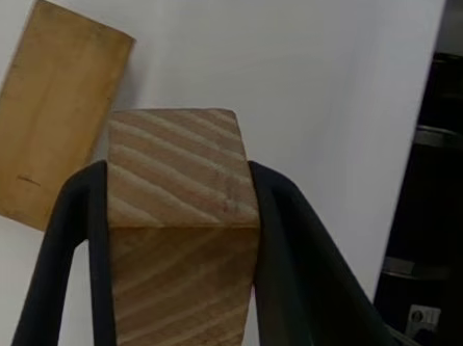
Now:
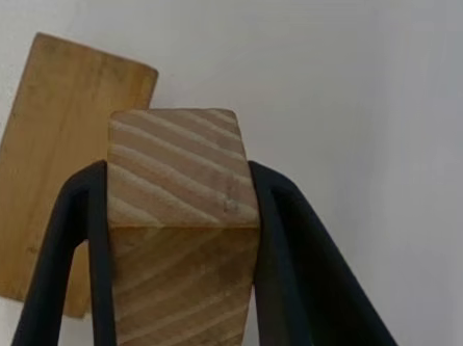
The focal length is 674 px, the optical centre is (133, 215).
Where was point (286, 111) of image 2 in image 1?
[245, 73]
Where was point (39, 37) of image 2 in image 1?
[37, 2]
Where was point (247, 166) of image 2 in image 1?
on the gripper
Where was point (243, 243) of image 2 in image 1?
on the gripper
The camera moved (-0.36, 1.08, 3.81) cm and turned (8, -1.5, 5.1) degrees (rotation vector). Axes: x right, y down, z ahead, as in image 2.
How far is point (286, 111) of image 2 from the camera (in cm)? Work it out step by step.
Match in image 1: (245, 73)
Lens distortion: small
With the camera's turn undone = (245, 73) rotated by (-8, 1.5, -5.1) degrees = (252, 159)
Disparity in y = 159 − 111 = 48 px
Pixels from centre = 159 − 215 = -56 px
Depth = (focal length × move down − pixels from centre × move ahead) / disparity = (674 × 1.08 − (-56) × 3.81) / 48 = (727.92 − (-213.36)) / 48 = 941.28 / 48 = 19.6 cm
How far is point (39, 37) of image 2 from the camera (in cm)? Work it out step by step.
Match in image 1: (37, 2)
Lens distortion: small
With the camera's turn undone = (37, 2) rotated by (-8, 1.5, -5.1) degrees = (44, 110)
Disparity in y = 110 − 37 = 73 px
Pixels from centre = 110 − 215 = -105 px
Depth = (focal length × move down − pixels from centre × move ahead) / disparity = (674 × 1.08 − (-105) × 3.81) / 73 = (727.92 − (-400.05)) / 73 = 1127.97 / 73 = 15.5 cm
